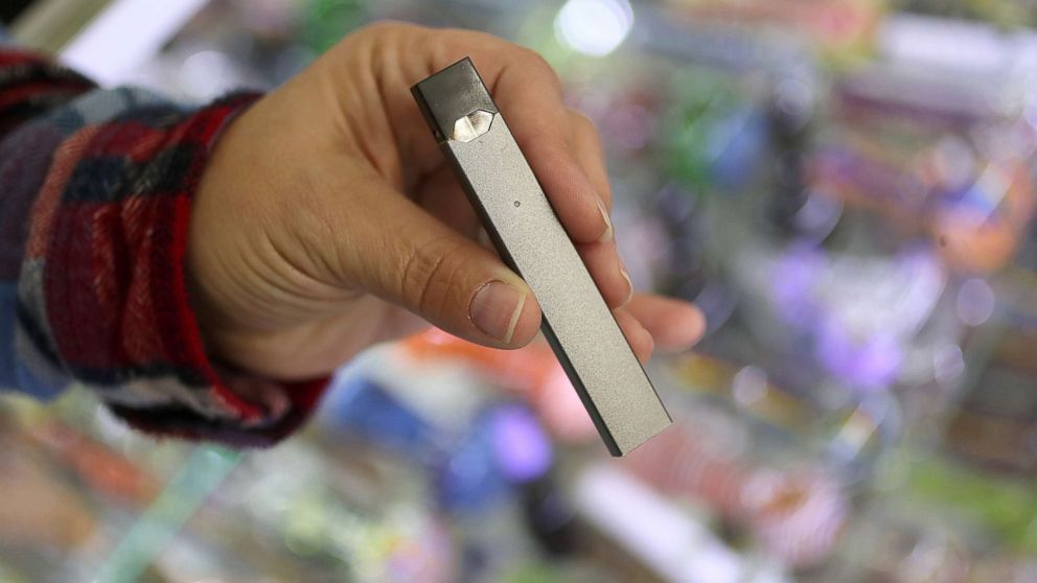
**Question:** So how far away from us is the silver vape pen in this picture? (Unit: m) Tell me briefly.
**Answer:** Estimated at 0.283m.

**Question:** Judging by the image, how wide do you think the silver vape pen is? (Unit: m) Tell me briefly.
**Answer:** roughly 0.013m

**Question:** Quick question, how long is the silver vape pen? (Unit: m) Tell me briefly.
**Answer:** around 0.093m

